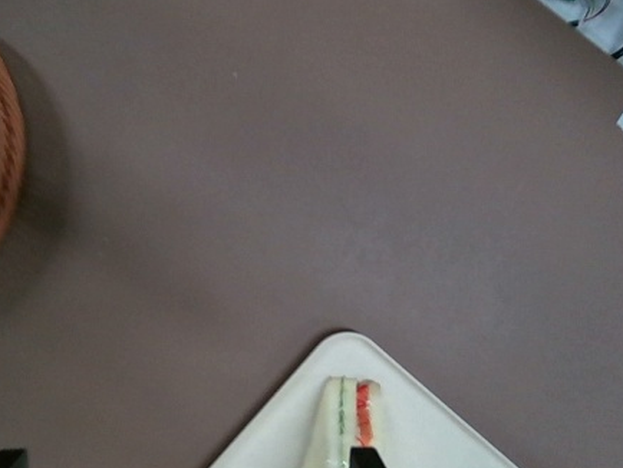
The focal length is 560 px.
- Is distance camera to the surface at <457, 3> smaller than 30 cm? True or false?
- false
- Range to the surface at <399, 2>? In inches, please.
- approx. 19.9 in
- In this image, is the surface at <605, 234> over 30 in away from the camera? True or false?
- false
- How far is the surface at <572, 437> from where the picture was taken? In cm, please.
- approx. 54.2 cm
